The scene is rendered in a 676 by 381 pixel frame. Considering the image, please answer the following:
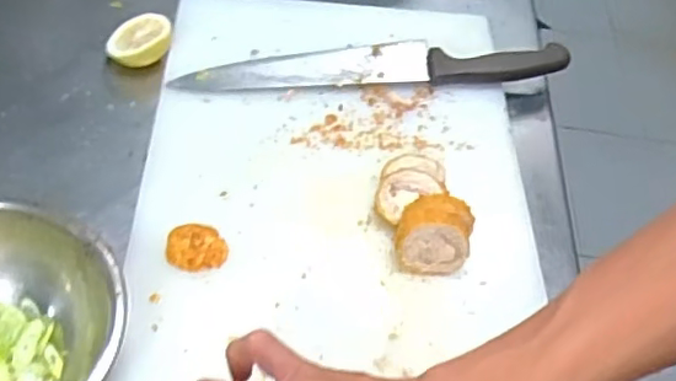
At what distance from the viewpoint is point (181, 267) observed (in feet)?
1.661

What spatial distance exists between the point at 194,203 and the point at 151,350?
121 mm

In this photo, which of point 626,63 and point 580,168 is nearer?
point 580,168

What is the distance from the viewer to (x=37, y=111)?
0.608 metres

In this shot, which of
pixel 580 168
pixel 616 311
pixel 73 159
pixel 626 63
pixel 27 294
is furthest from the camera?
pixel 626 63

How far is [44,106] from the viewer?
61.3 cm

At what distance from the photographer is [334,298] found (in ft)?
1.668

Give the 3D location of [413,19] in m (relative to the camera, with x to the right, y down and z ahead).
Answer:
(0.075, -0.171, 0.711)

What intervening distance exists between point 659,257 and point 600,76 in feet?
6.188

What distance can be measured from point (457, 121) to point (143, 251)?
0.294 m

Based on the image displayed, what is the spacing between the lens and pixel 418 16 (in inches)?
28.19

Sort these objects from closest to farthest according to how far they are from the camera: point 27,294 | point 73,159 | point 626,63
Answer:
point 27,294 < point 73,159 < point 626,63

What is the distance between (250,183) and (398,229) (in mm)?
126

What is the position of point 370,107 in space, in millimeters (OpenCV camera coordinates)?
(29, -73, 631)

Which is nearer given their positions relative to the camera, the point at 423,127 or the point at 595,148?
the point at 423,127

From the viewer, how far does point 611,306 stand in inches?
13.81

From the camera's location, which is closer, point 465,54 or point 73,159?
point 73,159

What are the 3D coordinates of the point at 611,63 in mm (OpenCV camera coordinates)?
(822, -382, 2144)

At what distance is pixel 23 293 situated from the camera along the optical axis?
0.484 m

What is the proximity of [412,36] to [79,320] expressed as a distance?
0.406 m

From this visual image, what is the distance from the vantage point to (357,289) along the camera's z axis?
51.4 centimetres

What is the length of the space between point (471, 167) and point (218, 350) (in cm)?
26.7

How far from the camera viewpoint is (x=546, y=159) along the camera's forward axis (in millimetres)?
645
